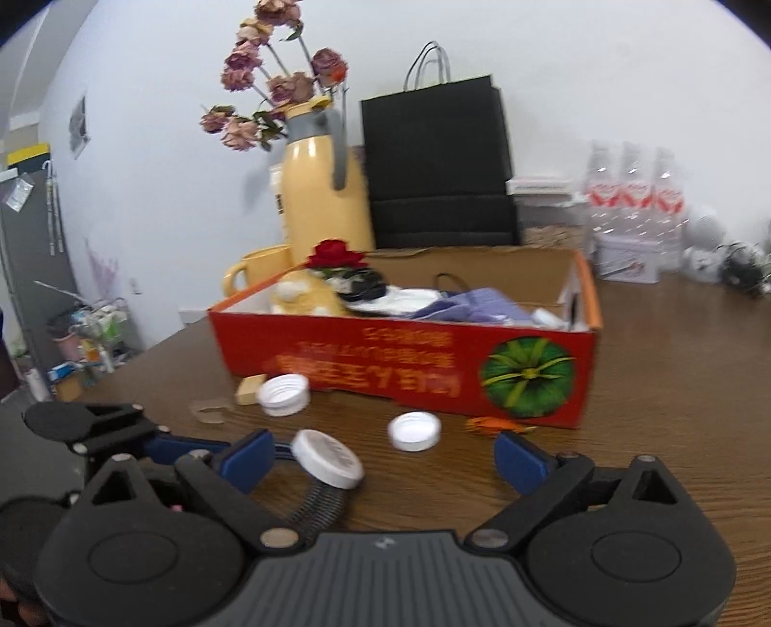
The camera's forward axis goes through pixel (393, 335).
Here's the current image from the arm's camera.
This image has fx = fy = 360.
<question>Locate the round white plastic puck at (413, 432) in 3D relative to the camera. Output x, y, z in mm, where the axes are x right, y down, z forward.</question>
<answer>(17, 52, 219)</answer>
